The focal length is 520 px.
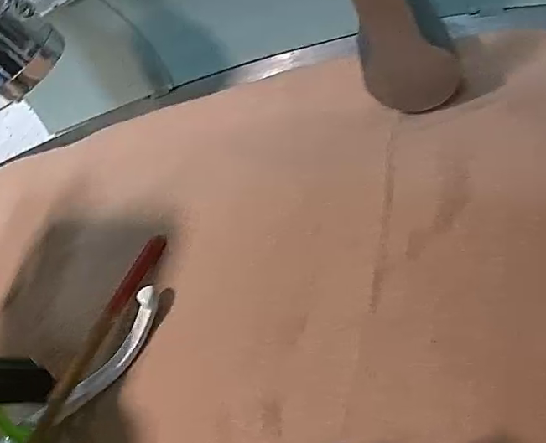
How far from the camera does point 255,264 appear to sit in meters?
0.227

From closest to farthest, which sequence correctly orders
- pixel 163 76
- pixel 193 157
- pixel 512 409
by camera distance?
1. pixel 512 409
2. pixel 193 157
3. pixel 163 76

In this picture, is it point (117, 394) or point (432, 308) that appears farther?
point (117, 394)

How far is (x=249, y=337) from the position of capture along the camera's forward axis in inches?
8.27

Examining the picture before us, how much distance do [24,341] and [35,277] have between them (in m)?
0.043

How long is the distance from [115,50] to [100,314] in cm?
20.7

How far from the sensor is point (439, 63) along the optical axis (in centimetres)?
19.6

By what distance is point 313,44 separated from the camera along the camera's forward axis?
13.01 inches

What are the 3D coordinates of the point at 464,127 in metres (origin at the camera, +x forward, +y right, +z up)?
(0.213, 0.083, 0.043)

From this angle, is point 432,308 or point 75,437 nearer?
point 432,308

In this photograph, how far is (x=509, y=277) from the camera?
0.174m

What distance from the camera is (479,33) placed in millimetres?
235

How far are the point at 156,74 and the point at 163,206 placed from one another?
145mm

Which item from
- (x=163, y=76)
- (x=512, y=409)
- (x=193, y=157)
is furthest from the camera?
(x=163, y=76)

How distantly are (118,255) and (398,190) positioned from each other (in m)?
0.150

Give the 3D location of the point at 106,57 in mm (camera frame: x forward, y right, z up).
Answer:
(357, -118, 126)

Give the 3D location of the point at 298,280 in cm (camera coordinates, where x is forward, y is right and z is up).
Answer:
(21.3, 1.0, -2.4)

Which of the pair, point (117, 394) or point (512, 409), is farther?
point (117, 394)

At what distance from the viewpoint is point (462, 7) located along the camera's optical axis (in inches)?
11.20

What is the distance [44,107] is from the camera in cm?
40.4

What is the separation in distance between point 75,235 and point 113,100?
0.143 metres

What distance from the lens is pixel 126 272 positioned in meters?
0.260

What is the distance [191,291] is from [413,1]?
0.159 metres
